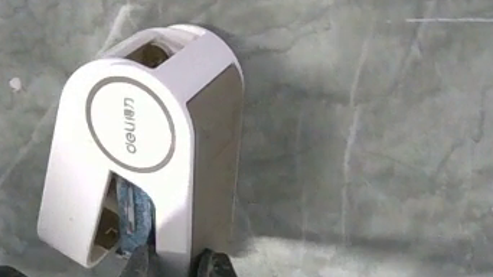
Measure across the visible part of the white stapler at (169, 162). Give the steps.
Actual span ≈ 4.1 cm
Endpoints: (52, 142), (235, 174)
Span in the image = √((235 - 52)² + (174 - 142)²) = 186 px
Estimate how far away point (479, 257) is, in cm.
13.6
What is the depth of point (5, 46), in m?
0.17
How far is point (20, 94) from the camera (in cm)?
17.5
